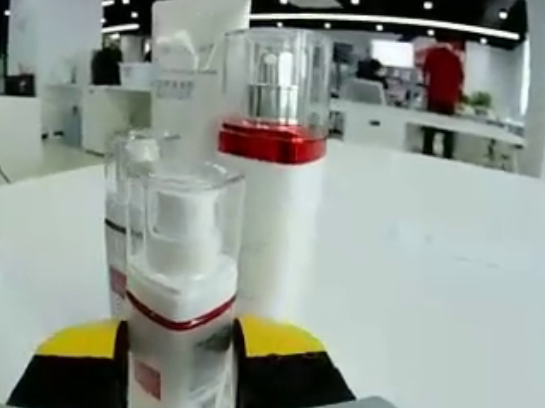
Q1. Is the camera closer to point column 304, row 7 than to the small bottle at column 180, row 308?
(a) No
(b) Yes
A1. (a)

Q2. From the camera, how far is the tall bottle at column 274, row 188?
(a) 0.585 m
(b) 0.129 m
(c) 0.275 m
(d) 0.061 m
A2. (b)

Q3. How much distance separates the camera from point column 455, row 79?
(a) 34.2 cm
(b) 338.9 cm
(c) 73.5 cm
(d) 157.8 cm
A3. (b)

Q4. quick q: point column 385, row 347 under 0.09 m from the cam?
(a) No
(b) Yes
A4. (a)

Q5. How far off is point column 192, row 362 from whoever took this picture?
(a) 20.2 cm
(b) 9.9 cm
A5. (b)

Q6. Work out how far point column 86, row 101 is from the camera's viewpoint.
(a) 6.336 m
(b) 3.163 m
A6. (b)

